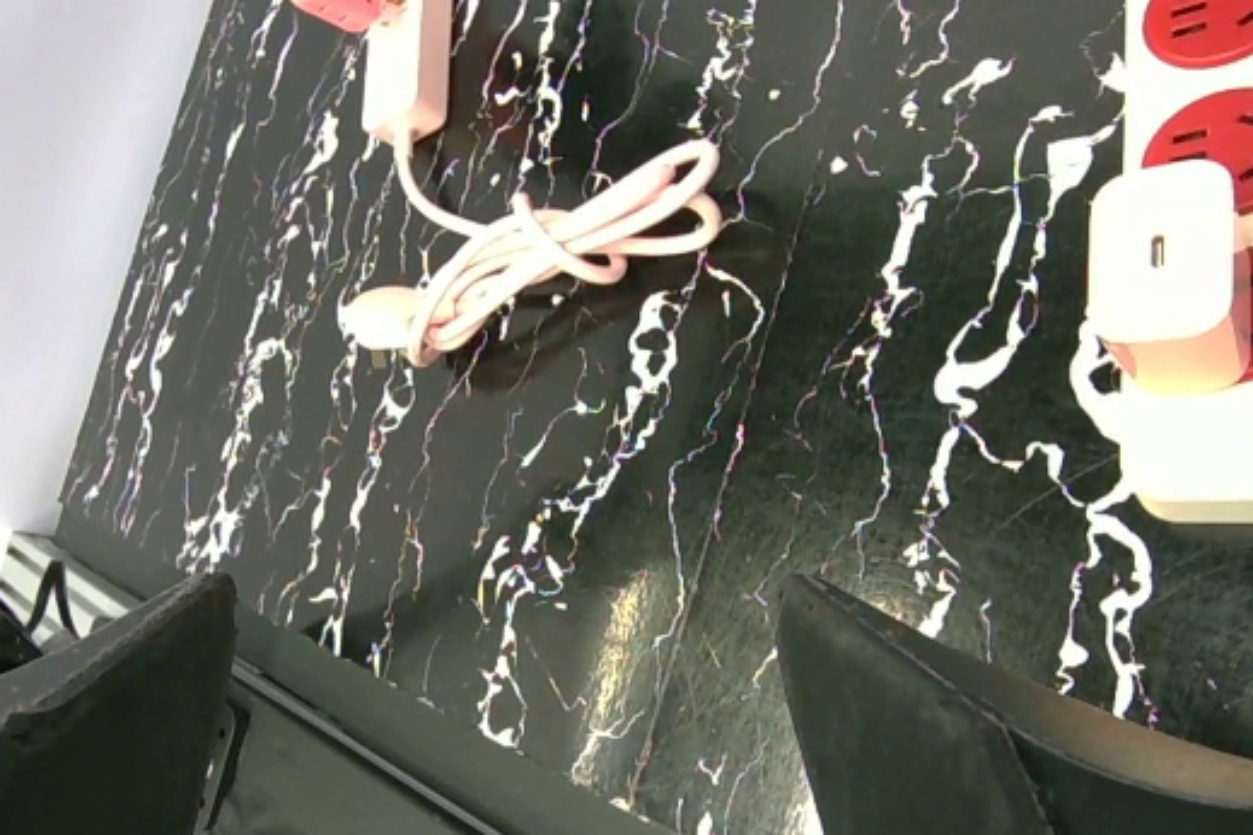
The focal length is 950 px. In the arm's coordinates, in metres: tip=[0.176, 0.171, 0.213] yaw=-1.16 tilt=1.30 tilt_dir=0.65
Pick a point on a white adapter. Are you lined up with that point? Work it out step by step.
White adapter: pixel (1157, 252)
Where the gripper would land if it went straight down: (945, 695)
Error right in the picture: about 0.086 m
Error up in the picture: about 0.085 m
Picture right, in the arm's axes = (cos(yaw), sin(yaw)) = (cos(-1.16), sin(-1.16)) = (0.399, -0.917)
Picture up, in the arm's axes = (-sin(yaw), cos(yaw)) = (0.917, 0.399)
Move = error right * picture right + error up * picture up = 0.086 * (0.399, -0.917) + 0.085 * (0.917, 0.399) = (0.112, -0.045) m
Target = tip + move = (0.176, 0.171) + (0.112, -0.045) = (0.288, 0.126) m
Distance to move = sqrt(0.112^2 + (-0.045)^2) = 0.121 m
Lined up (within 0.02 m)? 0.121 >= 0.02, so no
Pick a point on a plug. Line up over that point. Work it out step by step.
Plug: pixel (375, 317)
Where the gripper would land if it went straight down: (945, 695)
Error right in the picture: about -0.217 m
Error up in the picture: about 0.191 m
Picture right, in the arm's axes = (cos(yaw), sin(yaw)) = (cos(-1.16), sin(-1.16)) = (0.399, -0.917)
Picture up, in the arm's axes = (-sin(yaw), cos(yaw)) = (0.917, 0.399)
Move = error right * picture right + error up * picture up = -0.217 * (0.399, -0.917) + 0.191 * (0.917, 0.399) = (0.089, 0.275) m
Target = tip + move = (0.176, 0.171) + (0.089, 0.275) = (0.265, 0.446) m
Distance to move = sqrt(0.089^2 + 0.275^2) = 0.289 m
Lined up already (within 0.02 m)? 0.289 >= 0.02, so no
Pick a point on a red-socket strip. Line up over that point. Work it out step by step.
Red-socket strip: pixel (1210, 126)
Where the gripper would land if it went straight down: (945, 695)
Error right in the picture: about 0.101 m
Error up in the picture: about 0.137 m
Picture right, in the arm's axes = (cos(yaw), sin(yaw)) = (cos(-1.16), sin(-1.16)) = (0.399, -0.917)
Picture up, in the arm's axes = (-sin(yaw), cos(yaw)) = (0.917, 0.399)
Move = error right * picture right + error up * picture up = 0.101 * (0.399, -0.917) + 0.137 * (0.917, 0.399) = (0.166, -0.038) m
Target = tip + move = (0.176, 0.171) + (0.166, -0.038) = (0.342, 0.133) m
Distance to move = sqrt(0.166^2 + (-0.038)^2) = 0.170 m
Lined up already (within 0.02 m)? 0.170 >= 0.02, so no
